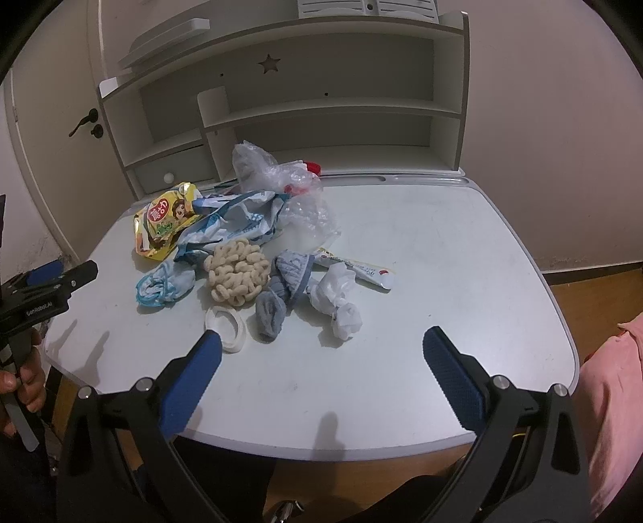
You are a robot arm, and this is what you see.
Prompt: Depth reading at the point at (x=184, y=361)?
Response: About 7.7 centimeters

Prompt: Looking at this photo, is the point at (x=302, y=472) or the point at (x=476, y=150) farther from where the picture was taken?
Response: The point at (x=476, y=150)

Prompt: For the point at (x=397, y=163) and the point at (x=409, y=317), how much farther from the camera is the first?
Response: About 23.9 centimeters

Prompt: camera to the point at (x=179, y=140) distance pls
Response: About 44.6 centimeters

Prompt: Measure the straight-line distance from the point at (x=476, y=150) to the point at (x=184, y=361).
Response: About 77.8 centimeters

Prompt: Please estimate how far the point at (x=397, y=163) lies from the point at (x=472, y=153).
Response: About 32.3 centimeters

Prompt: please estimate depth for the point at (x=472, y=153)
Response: About 56.4 centimeters

